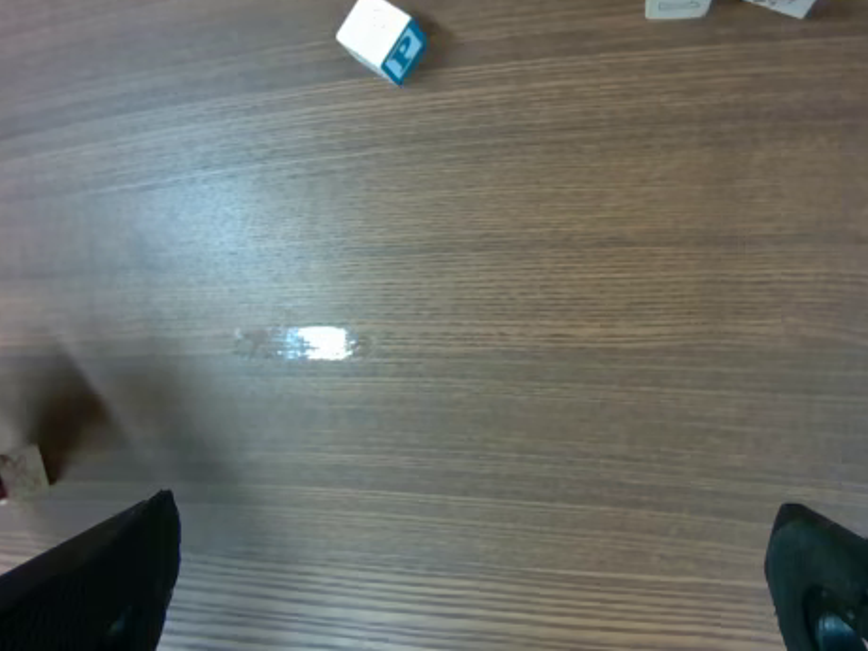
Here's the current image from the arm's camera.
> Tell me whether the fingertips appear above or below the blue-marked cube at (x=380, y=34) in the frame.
below
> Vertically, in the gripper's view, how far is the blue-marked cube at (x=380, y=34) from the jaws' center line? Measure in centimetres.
up by 6.9 cm
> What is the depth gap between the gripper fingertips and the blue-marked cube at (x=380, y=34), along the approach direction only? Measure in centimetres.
27.0 cm
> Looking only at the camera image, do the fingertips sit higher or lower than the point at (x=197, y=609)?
higher
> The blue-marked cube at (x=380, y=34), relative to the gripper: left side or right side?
left
